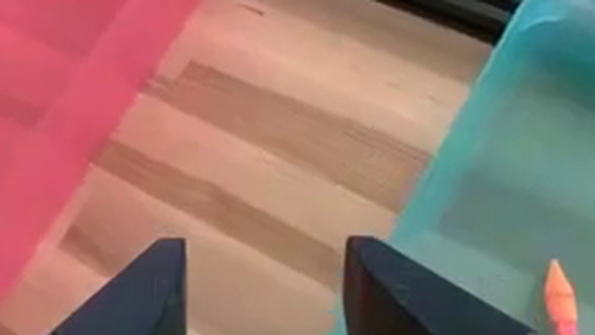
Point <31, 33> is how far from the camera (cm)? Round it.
40 cm
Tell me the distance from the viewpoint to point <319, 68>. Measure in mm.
378 mm
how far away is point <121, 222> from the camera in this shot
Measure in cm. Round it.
35 cm
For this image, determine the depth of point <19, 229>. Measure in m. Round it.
0.33 m
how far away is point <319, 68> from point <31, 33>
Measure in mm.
160 mm
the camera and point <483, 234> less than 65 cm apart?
yes
